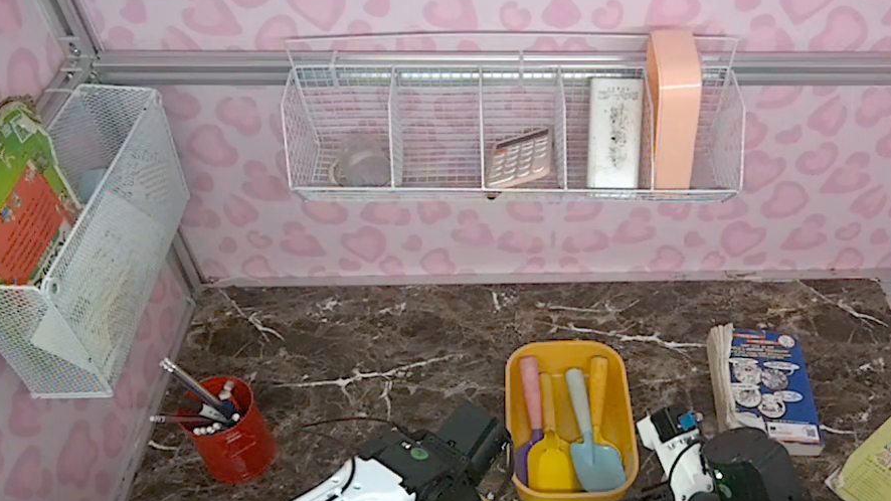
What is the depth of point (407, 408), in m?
1.080
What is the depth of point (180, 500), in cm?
99.0
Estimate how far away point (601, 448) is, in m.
1.016
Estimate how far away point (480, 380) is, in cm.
110.8
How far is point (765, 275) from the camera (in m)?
1.264
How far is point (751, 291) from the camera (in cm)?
122.1
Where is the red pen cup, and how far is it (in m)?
(219, 412), 0.971 m
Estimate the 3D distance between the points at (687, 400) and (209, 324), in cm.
74.6
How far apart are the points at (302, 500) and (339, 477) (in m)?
0.039
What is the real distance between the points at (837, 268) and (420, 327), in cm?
70.5
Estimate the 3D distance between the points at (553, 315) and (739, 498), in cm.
59.2
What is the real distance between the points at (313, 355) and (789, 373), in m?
0.703
